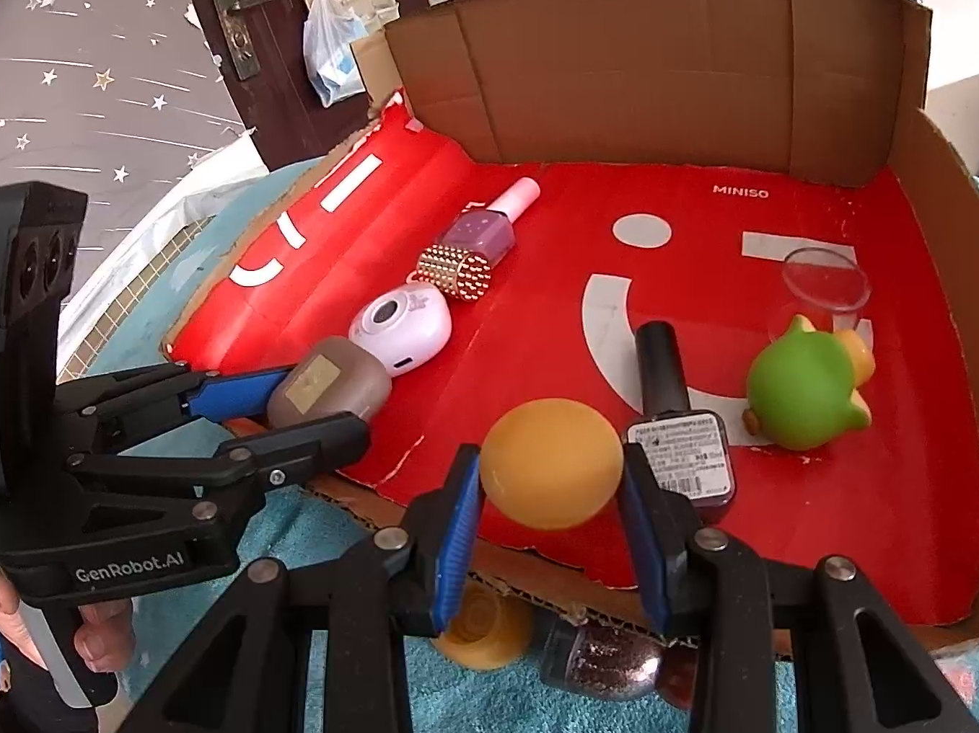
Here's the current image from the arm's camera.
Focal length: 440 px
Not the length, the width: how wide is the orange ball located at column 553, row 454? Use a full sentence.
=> The width of the orange ball located at column 553, row 454 is 1.4 in.
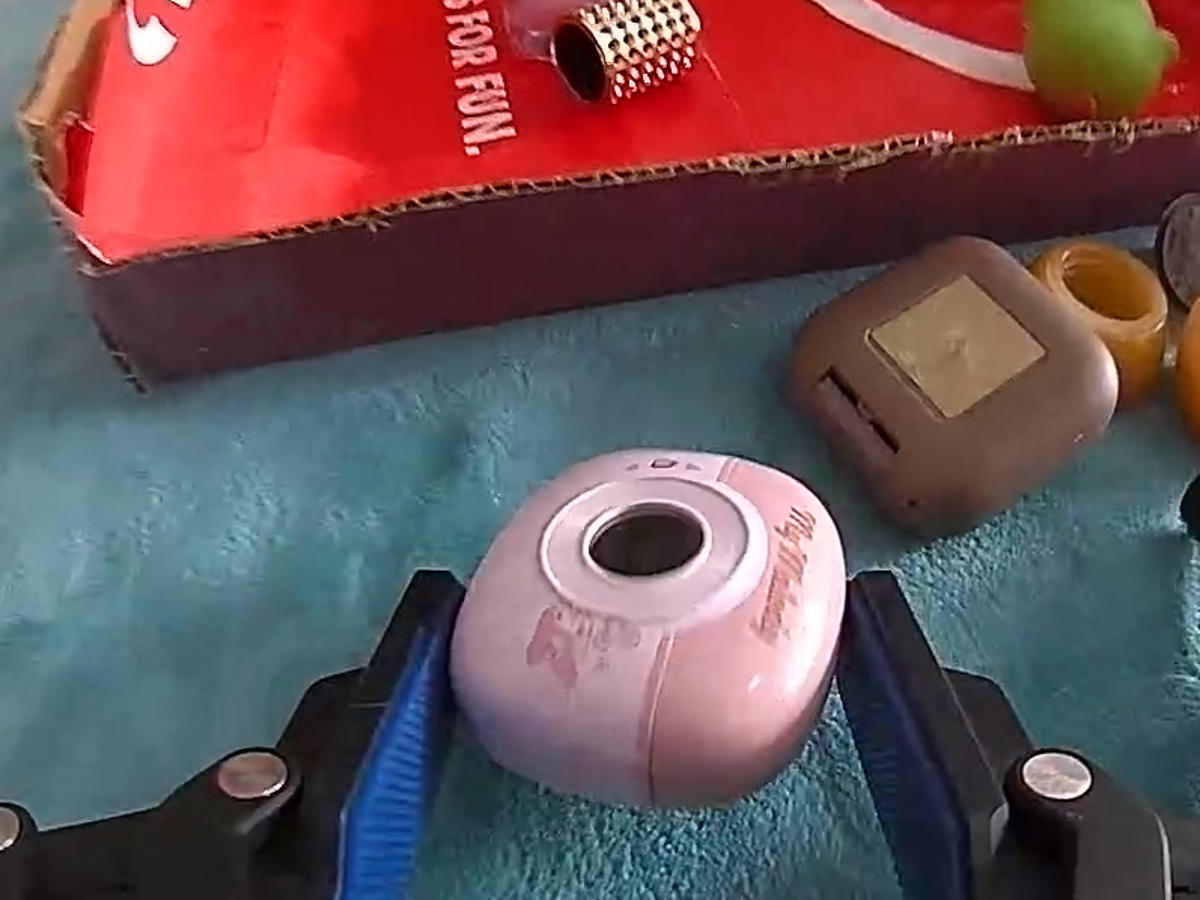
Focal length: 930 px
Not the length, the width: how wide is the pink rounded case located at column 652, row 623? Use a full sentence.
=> The width of the pink rounded case located at column 652, row 623 is 1.7 in.
